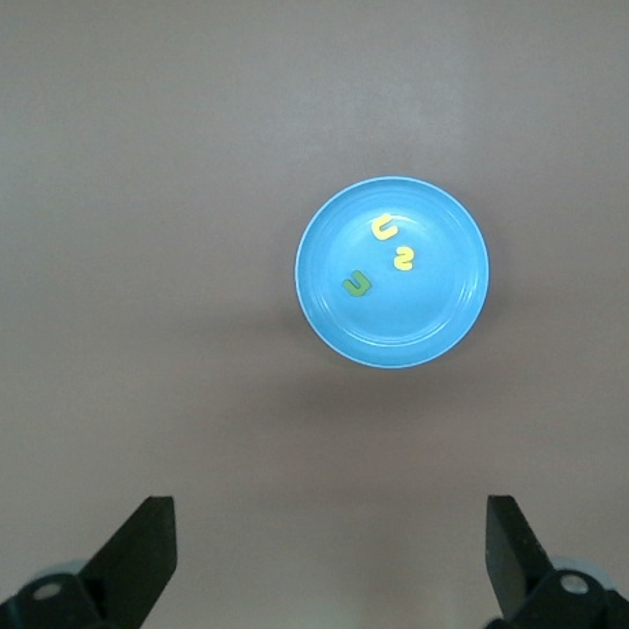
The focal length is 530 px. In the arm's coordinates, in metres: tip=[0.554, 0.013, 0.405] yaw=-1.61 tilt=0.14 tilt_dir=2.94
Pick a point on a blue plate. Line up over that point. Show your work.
Blue plate: at (393, 264)
Spot straight below the gripper: (364, 279)
Offset right in the image ≈ 0.030 m
Offset up in the image ≈ 0.015 m
Image right, in the arm's axes = (cos(yaw), sin(yaw)) = (cos(-1.61), sin(-1.61)) = (-0.039, -0.999)
Image up, in the arm's axes = (-sin(yaw), cos(yaw)) = (0.999, -0.039)
Move = offset right × image right + offset up × image up = 0.030 × (-0.039, -0.999) + 0.015 × (0.999, -0.039) = (0.014, -0.031) m
Goal = tip + move = (0.554, 0.013) + (0.014, -0.031) = (0.568, -0.018) m
Distance to move = √(0.014² + (-0.031)²) = 0.034 m
Lined up to begin with (within 0.02 m)? 0.034 ≥ 0.02, so no
